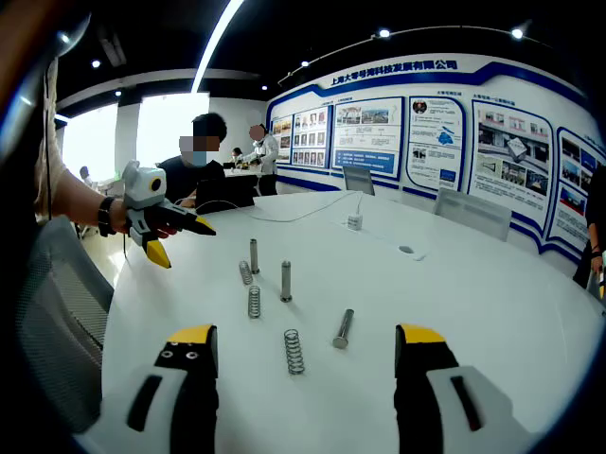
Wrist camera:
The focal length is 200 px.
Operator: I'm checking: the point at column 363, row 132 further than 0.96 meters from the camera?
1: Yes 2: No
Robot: 1: Yes
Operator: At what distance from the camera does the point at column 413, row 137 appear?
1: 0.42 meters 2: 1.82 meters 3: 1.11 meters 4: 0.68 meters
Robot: 2: 1.82 meters
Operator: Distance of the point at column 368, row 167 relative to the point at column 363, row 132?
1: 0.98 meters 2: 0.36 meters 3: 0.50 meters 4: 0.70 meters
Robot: 3: 0.50 meters
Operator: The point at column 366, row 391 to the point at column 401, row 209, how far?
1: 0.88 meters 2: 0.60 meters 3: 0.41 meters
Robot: 1: 0.88 meters
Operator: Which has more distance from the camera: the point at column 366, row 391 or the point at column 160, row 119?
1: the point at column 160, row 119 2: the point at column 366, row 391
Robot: 1: the point at column 160, row 119
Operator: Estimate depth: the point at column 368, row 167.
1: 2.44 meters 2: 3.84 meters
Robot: 1: 2.44 meters
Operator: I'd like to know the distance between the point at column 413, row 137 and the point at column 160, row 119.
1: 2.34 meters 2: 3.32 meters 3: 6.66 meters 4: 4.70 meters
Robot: 4: 4.70 meters
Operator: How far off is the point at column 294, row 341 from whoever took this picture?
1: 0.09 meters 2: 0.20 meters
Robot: 2: 0.20 meters
